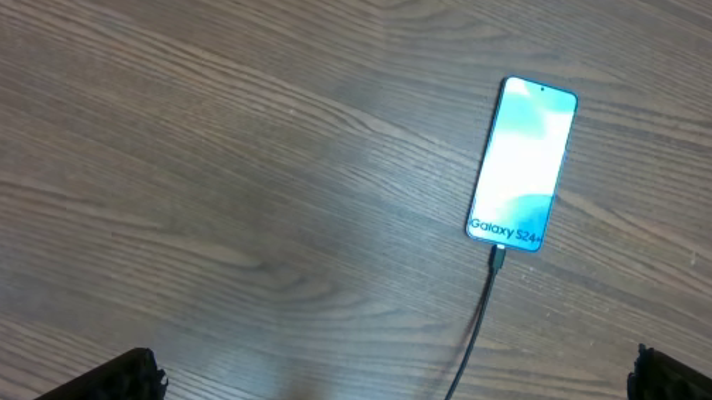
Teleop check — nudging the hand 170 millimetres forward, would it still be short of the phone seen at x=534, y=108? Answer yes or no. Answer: yes
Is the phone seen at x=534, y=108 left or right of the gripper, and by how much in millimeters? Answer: 142 millimetres to the right
